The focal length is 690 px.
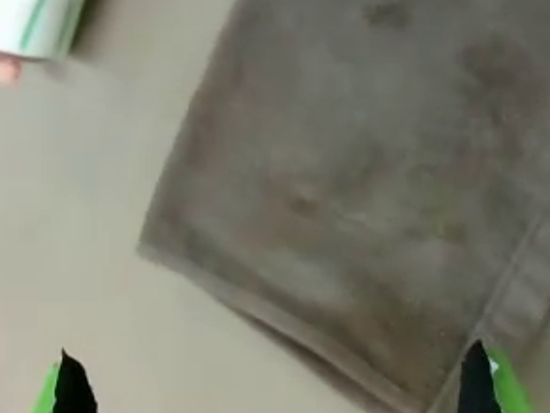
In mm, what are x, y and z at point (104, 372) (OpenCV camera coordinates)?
(-101, 100, 396)

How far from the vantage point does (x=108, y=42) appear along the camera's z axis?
0.363 meters

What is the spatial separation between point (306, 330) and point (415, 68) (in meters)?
0.119

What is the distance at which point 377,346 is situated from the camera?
268mm

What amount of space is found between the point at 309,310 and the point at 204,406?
9.4cm

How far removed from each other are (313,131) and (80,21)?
17.5cm

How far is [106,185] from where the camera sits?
1.235 ft

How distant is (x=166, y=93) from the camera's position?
33.7 cm

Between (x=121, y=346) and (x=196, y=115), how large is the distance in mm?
146

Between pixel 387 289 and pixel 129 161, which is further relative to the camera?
pixel 129 161

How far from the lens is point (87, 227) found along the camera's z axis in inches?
15.43

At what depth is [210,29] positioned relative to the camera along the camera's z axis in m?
0.314

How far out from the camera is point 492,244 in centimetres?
23.2

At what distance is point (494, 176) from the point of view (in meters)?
0.231

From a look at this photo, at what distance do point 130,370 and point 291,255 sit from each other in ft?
0.469

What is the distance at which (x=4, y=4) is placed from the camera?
303 millimetres

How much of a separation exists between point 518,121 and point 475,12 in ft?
0.138

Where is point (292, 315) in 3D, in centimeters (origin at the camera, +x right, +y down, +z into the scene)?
(0.8, 4.8, 29.6)

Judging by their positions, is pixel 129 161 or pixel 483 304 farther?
pixel 129 161

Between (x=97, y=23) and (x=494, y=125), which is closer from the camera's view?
(x=494, y=125)

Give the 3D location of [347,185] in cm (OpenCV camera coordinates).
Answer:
(2.9, -0.8, 27.3)
